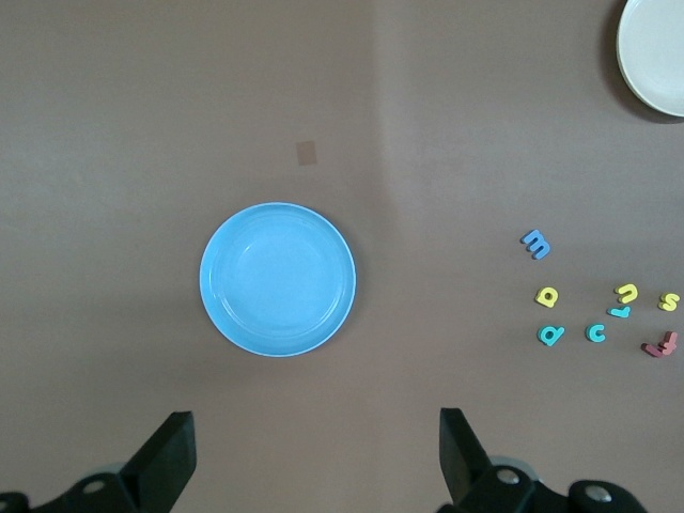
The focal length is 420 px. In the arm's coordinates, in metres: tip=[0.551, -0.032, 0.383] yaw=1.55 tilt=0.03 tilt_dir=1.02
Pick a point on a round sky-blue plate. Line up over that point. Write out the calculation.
Round sky-blue plate: pixel (278, 280)
Going straight down, the gripper lands at: (331, 279)
Error right in the picture ≈ -0.069 m
Error up in the picture ≈ 0.000 m
Picture right, in the arm's axes = (cos(yaw), sin(yaw)) = (cos(1.55), sin(1.55)) = (0.021, 1.000)
Picture up, in the arm's axes = (-sin(yaw), cos(yaw)) = (-1.000, 0.021)
Move = error right · picture right + error up · picture up = -0.069 · (0.021, 1.000) + 0.000 · (-1.000, 0.021) = (-0.001, -0.069) m
New position = tip + move = (0.551, -0.032) + (-0.001, -0.069) = (0.550, -0.101) m
Length of the move = √((-0.001)² + (-0.069)²) = 0.069 m
Lined up already (within 0.02 m)? 0.069 ≥ 0.02, so no
